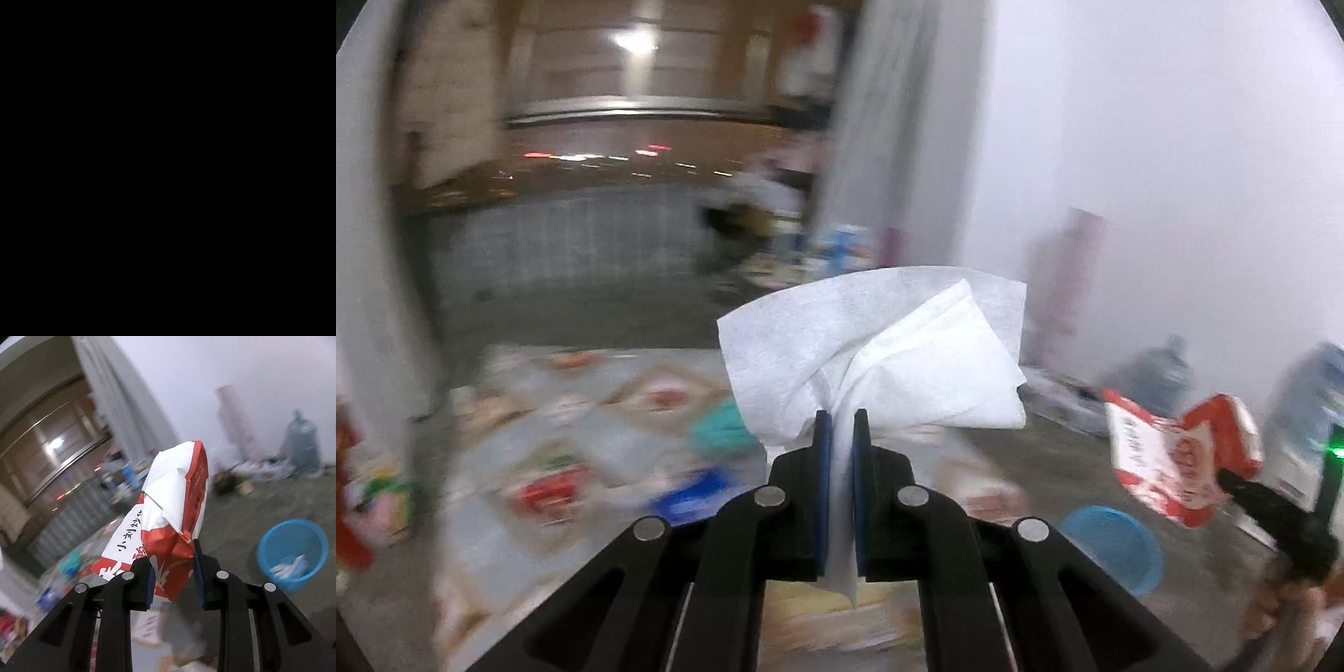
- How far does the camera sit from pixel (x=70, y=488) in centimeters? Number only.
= 210
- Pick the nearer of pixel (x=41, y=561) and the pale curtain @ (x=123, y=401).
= pale curtain @ (x=123, y=401)
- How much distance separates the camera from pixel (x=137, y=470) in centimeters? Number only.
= 134
